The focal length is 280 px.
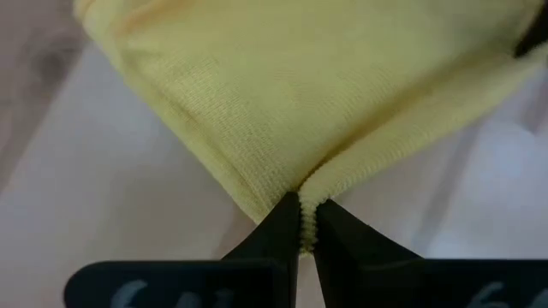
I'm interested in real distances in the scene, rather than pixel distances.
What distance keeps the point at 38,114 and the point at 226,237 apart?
3.78 inches

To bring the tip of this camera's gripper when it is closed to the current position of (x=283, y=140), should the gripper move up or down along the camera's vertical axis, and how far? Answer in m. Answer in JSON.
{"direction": "up", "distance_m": 0.026}

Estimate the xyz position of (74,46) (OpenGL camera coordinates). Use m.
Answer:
(-0.085, 0.046, -0.115)

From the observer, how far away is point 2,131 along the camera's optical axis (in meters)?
0.113

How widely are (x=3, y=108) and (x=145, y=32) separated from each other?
65 mm

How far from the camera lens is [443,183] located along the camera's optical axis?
14.9 centimetres

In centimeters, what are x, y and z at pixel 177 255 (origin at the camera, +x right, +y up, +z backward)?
(-4.6, -4.6, -12.8)

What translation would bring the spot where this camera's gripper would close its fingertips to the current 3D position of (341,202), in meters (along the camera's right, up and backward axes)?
(0.023, -0.004, -0.031)

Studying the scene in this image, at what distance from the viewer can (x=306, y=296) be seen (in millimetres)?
142

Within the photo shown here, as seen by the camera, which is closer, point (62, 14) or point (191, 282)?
point (191, 282)

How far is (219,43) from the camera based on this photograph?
11.8 centimetres

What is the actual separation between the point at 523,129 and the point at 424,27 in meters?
0.085

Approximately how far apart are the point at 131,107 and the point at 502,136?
7.58 inches

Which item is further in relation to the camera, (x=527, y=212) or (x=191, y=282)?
(x=527, y=212)

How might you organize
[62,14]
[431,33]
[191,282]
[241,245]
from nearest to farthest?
[191,282]
[241,245]
[62,14]
[431,33]

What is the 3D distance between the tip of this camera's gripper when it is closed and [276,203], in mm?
10

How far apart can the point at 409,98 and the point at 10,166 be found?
176 mm

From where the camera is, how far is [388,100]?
4.95 inches

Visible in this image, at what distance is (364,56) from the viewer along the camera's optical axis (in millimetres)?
128

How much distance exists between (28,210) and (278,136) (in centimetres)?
11.1

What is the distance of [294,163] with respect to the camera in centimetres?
11.5

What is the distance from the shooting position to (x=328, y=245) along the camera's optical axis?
7.7 cm

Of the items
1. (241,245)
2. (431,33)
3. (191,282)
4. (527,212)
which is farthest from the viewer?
(527,212)

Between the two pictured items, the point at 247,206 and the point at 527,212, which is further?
the point at 527,212

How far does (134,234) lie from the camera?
12.4 centimetres

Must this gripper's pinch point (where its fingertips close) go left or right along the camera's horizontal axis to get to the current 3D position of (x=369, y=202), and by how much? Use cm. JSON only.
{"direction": "right", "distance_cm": 3.8}

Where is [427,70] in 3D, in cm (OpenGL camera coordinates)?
(7.3, 4.2, -13.3)
